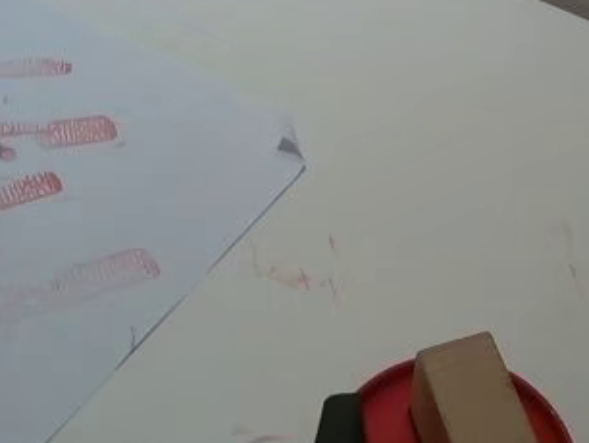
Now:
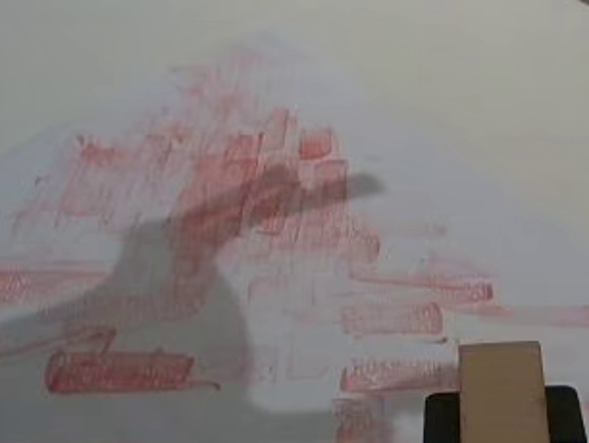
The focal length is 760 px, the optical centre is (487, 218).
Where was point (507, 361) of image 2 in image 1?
moved
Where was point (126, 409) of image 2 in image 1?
out of view
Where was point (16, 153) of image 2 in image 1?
out of view
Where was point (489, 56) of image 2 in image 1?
out of view
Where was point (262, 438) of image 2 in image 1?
out of view
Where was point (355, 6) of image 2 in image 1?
out of view
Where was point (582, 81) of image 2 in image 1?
out of view
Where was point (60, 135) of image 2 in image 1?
out of view
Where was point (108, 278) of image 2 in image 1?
out of view
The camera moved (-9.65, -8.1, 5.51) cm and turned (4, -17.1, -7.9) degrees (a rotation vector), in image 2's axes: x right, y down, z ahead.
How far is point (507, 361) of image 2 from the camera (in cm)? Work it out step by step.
Same point in image 1: it moved, so can't triangulate
Depth by eye ≈ 15.7 cm
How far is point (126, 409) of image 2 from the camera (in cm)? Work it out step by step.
Same point in image 1: out of view, so can't triangulate
Depth by eye ≈ 21.7 cm
